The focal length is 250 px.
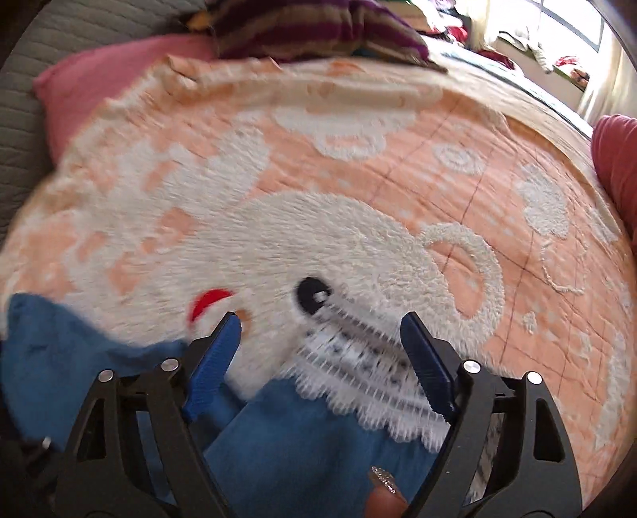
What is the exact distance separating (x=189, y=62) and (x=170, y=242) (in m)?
0.41

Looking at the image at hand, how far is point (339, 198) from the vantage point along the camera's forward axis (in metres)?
0.21

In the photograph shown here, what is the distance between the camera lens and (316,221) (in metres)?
0.20

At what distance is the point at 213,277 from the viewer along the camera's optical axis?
173 millimetres

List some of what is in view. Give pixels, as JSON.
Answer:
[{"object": "white lace hem", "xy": [370, 382]}]

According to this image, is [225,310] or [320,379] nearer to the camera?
[320,379]

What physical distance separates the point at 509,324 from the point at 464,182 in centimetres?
15.1

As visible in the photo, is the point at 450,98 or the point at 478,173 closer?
the point at 478,173

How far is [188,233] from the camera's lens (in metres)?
0.20

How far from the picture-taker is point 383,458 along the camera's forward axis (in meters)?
0.09

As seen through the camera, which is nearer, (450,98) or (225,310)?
(225,310)

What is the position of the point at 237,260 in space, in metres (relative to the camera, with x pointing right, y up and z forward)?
(-0.061, -0.005, 0.180)

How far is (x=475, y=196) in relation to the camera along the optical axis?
0.21 metres

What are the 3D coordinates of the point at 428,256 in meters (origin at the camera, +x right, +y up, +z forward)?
(0.086, -0.002, 0.177)

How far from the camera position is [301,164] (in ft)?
0.77

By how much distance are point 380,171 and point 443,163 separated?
0.08 m

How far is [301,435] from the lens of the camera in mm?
105

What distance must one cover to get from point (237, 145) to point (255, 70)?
206 millimetres
